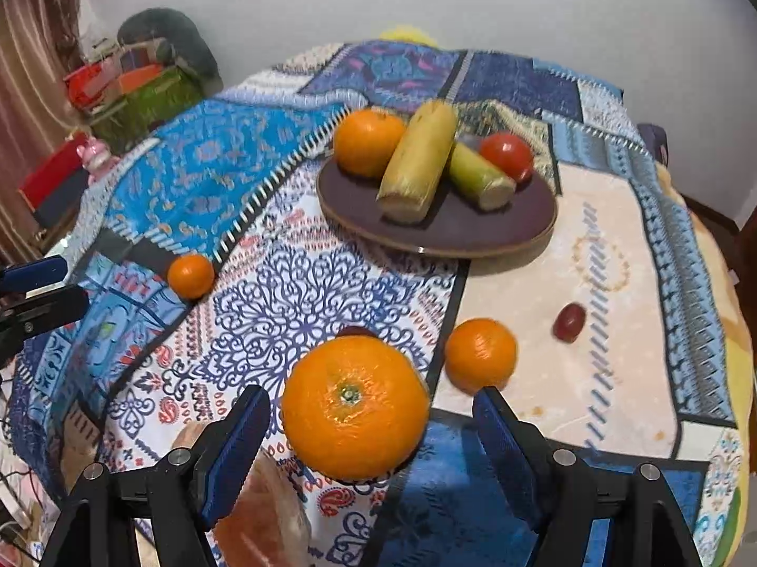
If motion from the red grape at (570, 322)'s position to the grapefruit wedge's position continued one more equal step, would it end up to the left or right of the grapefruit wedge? left
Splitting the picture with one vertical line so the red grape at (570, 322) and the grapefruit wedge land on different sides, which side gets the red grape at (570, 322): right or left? right
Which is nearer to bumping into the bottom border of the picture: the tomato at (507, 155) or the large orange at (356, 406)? the large orange
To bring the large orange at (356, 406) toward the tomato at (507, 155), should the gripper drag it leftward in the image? no
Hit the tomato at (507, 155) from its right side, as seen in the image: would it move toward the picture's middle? yes
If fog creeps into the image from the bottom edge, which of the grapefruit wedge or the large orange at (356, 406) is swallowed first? the grapefruit wedge
